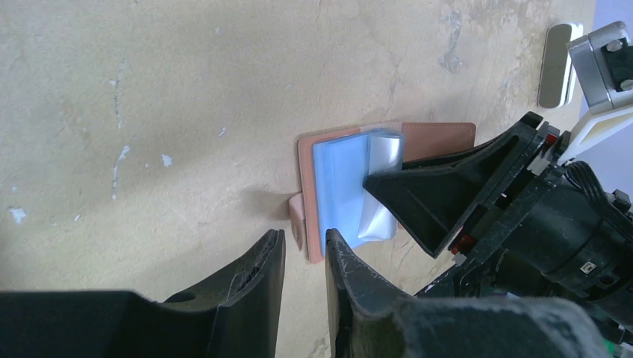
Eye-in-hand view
### Tell me: pixel x=21, y=66 or pixel x=466, y=242, which is nearer the camera?
Pretty sure it's pixel x=21, y=66.

### Who is nearer to the camera, pixel x=602, y=260 or pixel x=525, y=288?
Pixel x=602, y=260, it seems.

### Which object has the greater depth, pixel x=517, y=42 or pixel x=146, y=139?
Pixel x=517, y=42, by depth.

### Estimate the camera's range to pixel x=228, y=173.
Roughly 209 mm.

### If you measured straight from pixel x=228, y=173 to pixel x=146, y=139 with a ruler, what would you get?
Best guess: 52 mm.

